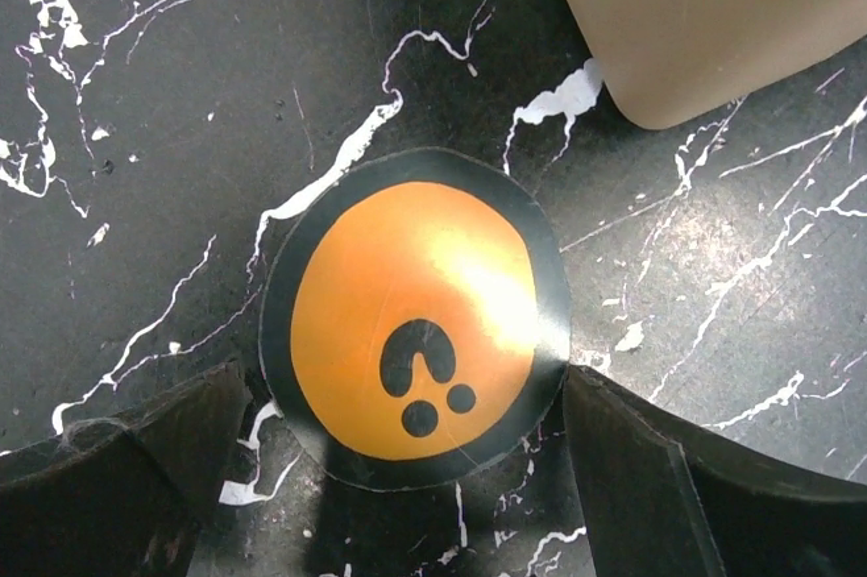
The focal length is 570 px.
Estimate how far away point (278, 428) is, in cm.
15.4
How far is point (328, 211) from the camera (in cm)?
15.5
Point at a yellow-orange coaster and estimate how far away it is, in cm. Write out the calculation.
Position in the image: (414, 333)
Edge pixels: (370, 163), (457, 477)
Size in the image = √((457 − 370)² + (477 − 163)²) = 326 px
Physical size ≈ 8.8 cm
Distance from the camera = focal length × physical size / size in the image = 570 × 8.8 / 326 = 15.4 cm
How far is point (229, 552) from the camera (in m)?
0.152
